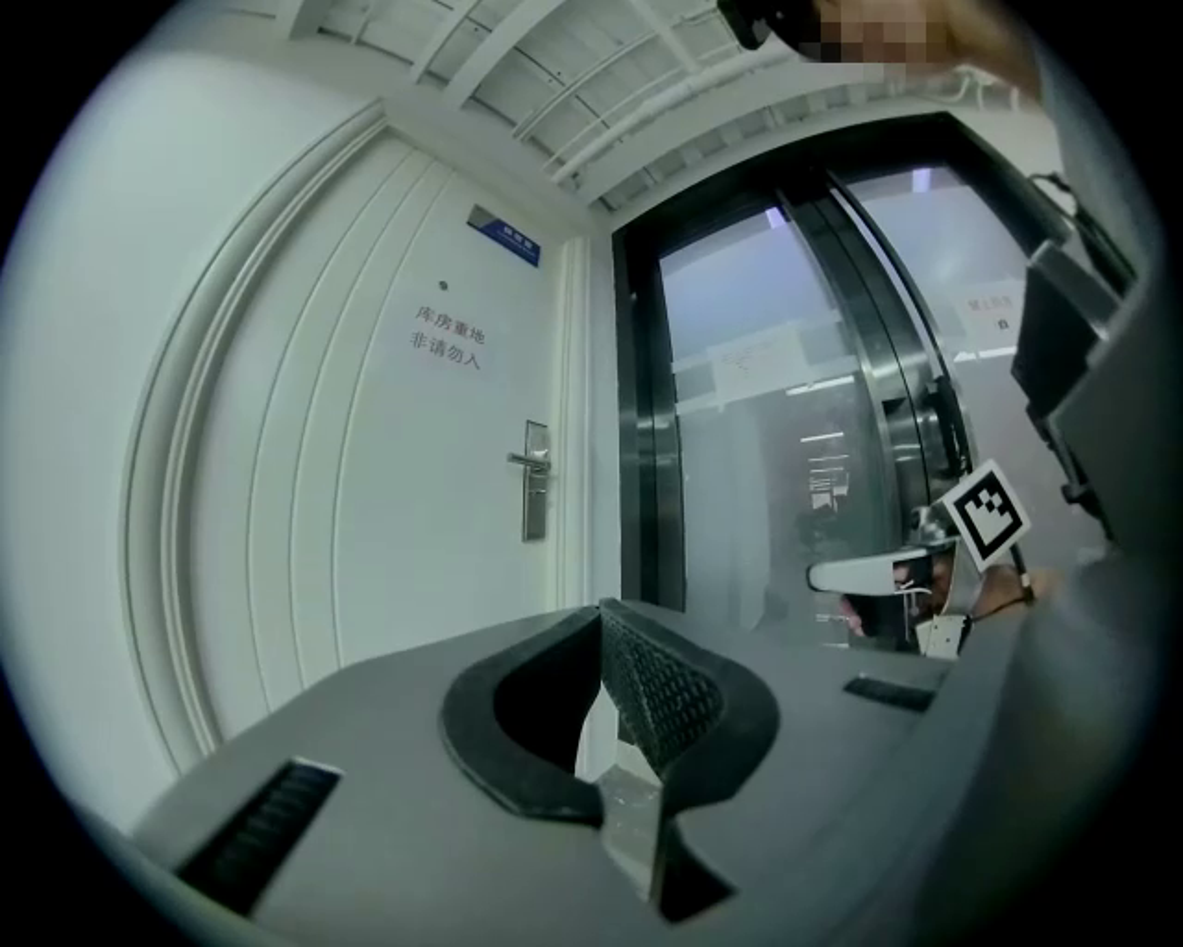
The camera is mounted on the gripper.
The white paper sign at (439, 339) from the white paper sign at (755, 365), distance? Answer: ~99.5 centimetres
